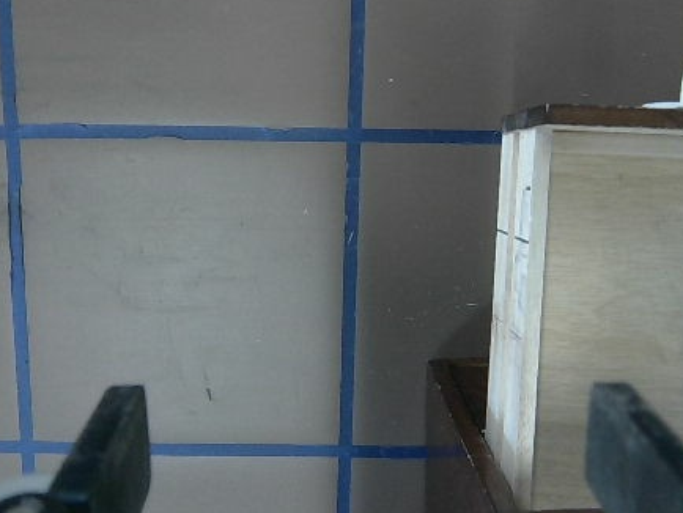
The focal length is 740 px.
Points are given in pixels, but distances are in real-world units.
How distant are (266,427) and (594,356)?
9.72 inches

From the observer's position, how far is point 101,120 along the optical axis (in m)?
0.50

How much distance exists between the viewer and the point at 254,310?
535 mm

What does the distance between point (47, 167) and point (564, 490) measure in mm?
394

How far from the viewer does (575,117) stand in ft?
1.09

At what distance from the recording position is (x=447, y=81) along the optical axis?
0.51m

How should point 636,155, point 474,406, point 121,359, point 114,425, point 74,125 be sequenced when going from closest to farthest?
point 114,425 < point 636,155 < point 474,406 < point 74,125 < point 121,359

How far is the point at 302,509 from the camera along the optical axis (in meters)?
0.57

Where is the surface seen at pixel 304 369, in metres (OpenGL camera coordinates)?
(-0.027, -0.082, -0.546)

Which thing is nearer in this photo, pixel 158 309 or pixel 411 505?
pixel 158 309

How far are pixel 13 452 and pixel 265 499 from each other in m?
0.19

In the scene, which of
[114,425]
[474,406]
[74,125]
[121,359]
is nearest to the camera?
[114,425]

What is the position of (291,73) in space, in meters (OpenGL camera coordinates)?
(-0.034, 0.126, -0.500)

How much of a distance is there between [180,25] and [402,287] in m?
0.24

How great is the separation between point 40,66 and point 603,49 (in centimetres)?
38.8

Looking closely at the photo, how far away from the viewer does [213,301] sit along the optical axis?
53.3cm

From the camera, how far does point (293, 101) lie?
1.655 feet

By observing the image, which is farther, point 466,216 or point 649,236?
point 466,216

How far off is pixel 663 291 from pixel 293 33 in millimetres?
283

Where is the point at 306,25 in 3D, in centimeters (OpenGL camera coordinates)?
(-2.4, 15.7, -49.4)

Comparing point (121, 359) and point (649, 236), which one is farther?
point (121, 359)

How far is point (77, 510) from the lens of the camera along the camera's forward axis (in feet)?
0.36

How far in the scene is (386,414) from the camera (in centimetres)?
55.6
